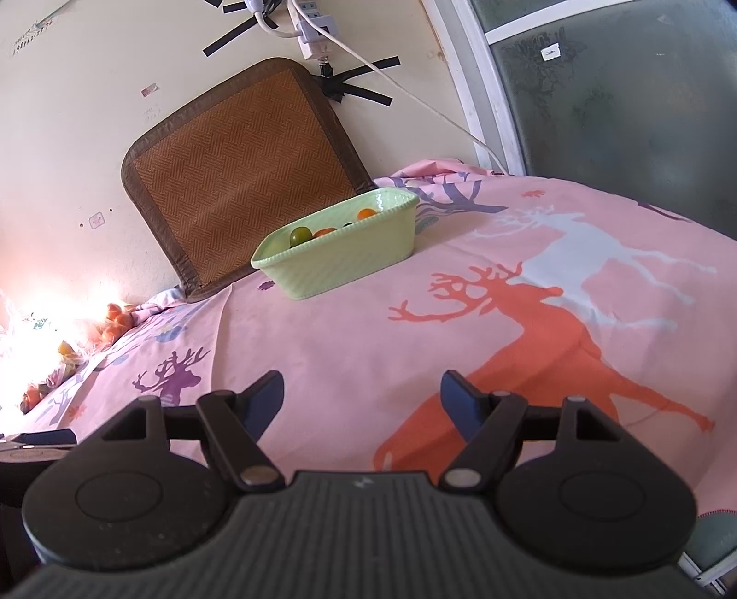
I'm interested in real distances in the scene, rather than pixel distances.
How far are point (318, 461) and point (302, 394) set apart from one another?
5.5cm

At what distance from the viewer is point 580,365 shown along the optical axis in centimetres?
14.7

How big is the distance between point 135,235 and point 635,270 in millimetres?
704

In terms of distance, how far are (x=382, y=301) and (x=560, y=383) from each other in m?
0.15

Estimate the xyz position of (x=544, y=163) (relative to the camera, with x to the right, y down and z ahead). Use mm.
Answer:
(324, -230, 511)

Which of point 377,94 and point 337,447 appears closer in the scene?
point 337,447

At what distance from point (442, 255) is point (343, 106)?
40.7cm

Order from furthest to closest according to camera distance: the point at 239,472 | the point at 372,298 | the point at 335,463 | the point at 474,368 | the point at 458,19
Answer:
the point at 458,19, the point at 372,298, the point at 474,368, the point at 335,463, the point at 239,472

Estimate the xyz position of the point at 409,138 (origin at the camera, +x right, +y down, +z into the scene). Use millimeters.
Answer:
(95, -299, 605)

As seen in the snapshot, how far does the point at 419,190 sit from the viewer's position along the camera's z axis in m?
0.53

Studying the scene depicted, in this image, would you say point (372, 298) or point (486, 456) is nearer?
point (486, 456)

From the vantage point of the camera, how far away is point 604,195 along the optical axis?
295 mm

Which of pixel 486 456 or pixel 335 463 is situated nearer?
pixel 486 456

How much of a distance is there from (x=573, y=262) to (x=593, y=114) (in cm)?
31.6

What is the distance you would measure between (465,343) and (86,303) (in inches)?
27.76

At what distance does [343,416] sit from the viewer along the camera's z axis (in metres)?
0.18

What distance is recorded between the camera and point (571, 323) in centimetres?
17.2

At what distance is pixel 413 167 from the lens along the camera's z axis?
23.43 inches

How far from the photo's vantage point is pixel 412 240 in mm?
323

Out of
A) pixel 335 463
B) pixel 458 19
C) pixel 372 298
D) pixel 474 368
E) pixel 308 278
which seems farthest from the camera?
pixel 458 19

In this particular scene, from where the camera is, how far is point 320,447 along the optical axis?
165 mm

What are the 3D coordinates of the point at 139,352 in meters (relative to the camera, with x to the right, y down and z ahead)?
(-0.282, 0.073, 0.372)

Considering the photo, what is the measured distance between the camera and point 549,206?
1.048ft
